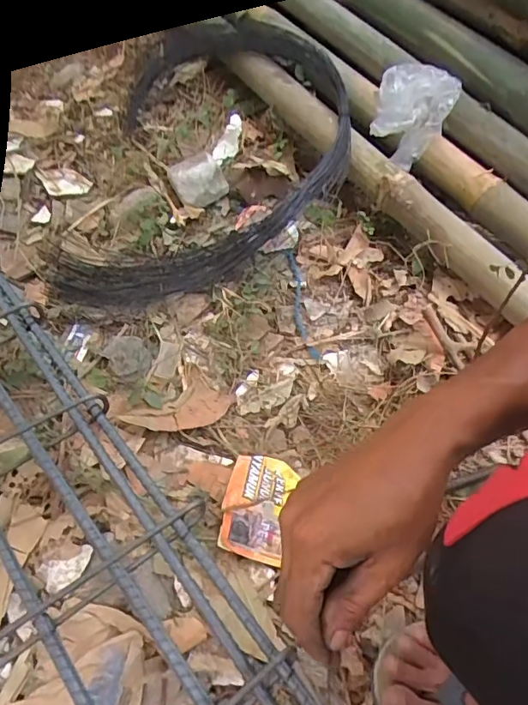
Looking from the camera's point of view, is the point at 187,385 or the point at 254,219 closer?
the point at 187,385

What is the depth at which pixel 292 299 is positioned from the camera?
0.75m

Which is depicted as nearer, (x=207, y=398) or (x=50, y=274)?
(x=207, y=398)

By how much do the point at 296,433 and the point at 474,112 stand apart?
53.5 cm

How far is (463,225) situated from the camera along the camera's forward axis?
0.72 metres

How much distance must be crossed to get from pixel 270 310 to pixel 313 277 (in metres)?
0.09

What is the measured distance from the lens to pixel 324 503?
0.30m

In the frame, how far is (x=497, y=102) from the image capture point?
763 millimetres

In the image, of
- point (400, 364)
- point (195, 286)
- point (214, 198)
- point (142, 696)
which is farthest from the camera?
point (214, 198)

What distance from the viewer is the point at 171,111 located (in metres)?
0.94

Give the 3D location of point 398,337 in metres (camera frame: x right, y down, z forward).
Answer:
(0.176, -0.020, 0.689)

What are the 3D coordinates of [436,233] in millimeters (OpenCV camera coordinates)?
(229, -158, 695)

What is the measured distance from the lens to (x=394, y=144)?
77.9 cm

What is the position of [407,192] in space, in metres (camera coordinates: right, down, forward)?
(0.199, -0.221, 0.725)

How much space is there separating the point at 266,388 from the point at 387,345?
0.17m

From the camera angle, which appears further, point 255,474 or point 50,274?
point 50,274

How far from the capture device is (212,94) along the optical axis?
3.042 feet

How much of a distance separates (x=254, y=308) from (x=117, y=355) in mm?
190

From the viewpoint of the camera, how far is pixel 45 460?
487mm

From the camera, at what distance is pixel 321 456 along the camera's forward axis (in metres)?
0.62

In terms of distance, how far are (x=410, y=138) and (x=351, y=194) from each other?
0.12m

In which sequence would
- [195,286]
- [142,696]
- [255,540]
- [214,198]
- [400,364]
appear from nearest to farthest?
[142,696], [255,540], [400,364], [195,286], [214,198]

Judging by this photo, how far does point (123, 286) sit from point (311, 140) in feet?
1.27
